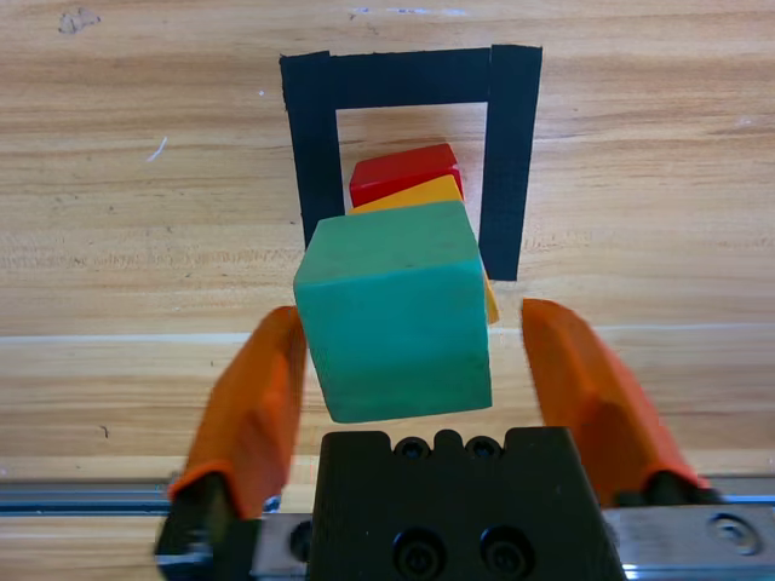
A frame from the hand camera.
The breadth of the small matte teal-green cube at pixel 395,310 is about 4.2 centimetres.
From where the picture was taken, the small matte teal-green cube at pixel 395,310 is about 10.9 centimetres away.
